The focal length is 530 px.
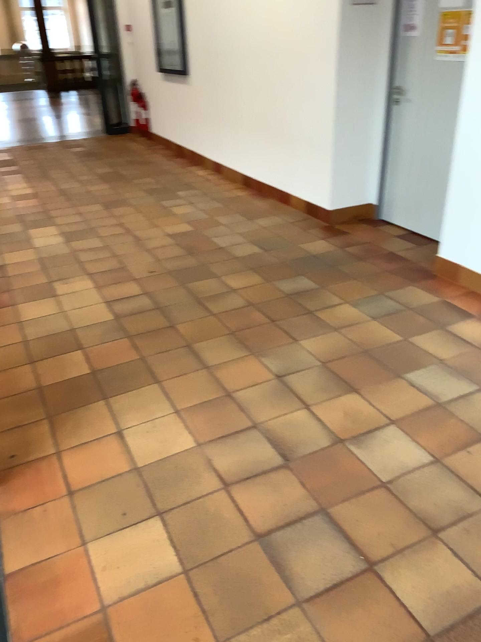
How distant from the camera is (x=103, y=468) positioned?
201 centimetres

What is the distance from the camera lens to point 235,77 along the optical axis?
4.95 meters

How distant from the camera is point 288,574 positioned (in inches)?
62.8

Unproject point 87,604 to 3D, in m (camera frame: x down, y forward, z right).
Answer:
(0.83, 1.53, -0.44)

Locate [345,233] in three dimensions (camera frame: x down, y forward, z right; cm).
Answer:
(-64, 423, 84)

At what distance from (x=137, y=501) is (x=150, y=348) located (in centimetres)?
104

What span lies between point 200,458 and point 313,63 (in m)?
3.15

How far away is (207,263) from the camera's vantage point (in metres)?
3.78

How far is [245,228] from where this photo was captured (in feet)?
14.5

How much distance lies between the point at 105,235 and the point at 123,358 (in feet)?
6.34

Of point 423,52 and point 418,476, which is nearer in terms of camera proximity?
point 418,476

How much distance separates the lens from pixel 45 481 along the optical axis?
1.96 metres

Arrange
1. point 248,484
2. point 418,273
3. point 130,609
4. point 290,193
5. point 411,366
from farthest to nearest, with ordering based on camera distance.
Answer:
point 290,193 > point 418,273 > point 411,366 > point 248,484 > point 130,609

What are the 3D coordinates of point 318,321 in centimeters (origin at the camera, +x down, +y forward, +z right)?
(4, 299, 44)

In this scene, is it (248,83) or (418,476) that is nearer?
(418,476)

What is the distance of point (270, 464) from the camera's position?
6.59ft

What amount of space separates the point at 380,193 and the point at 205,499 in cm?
315

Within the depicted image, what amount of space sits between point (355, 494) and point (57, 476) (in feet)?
3.57

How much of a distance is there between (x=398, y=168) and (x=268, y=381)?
235 centimetres

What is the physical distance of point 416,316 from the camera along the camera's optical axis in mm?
3002

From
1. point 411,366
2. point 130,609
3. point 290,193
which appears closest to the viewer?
point 130,609

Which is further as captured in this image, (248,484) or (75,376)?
(75,376)

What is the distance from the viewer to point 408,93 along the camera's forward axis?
376 centimetres
